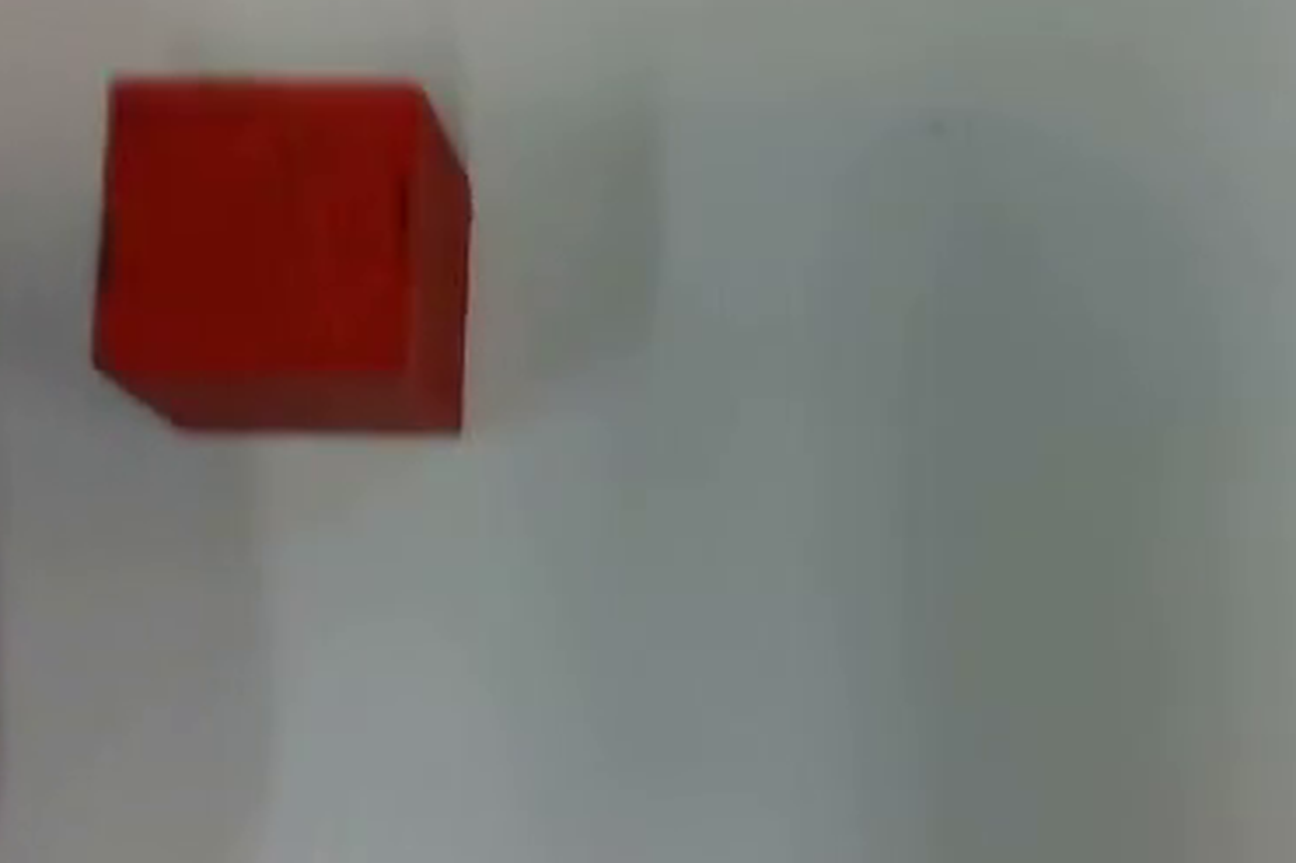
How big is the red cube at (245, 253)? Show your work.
Actual span ~ 6.0 cm
Edge pixels: (103, 252), (467, 257)
Apparent span = sqrt((467 - 103)**2 + (257 - 252)**2) = 364 px
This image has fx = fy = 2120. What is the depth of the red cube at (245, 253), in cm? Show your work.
Distance from the camera = focal length * actual span / apparent span = 2120 * 6.0 / 364 = 34.9 cm
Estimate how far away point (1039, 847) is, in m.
0.358
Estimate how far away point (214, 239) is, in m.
0.327
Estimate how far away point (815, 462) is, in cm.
37.2
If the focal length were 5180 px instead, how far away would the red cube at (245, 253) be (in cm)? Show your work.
Distance from the camera = focal length * actual span / apparent span = 5180 * 6.0 / 364 = 85.4 cm
